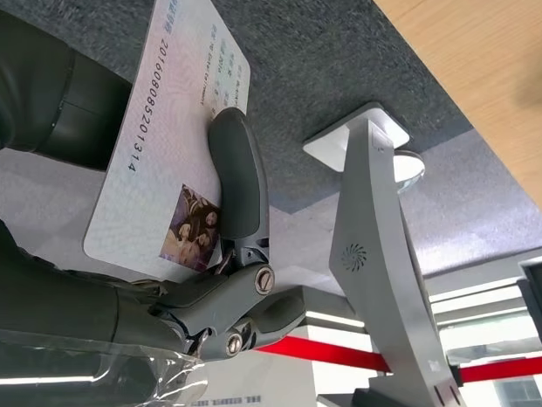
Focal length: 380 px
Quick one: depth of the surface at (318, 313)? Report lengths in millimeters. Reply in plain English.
The camera is separated from the surface at (318, 313) by 3217 millimeters.

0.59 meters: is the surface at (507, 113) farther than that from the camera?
no

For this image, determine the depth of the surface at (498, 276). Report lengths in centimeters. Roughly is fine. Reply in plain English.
The surface at (498, 276) is at a depth of 312 centimeters.

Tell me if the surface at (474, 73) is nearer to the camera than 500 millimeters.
yes

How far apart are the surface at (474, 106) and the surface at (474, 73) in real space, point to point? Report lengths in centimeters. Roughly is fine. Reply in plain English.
The surface at (474, 106) and the surface at (474, 73) are 4 centimeters apart.

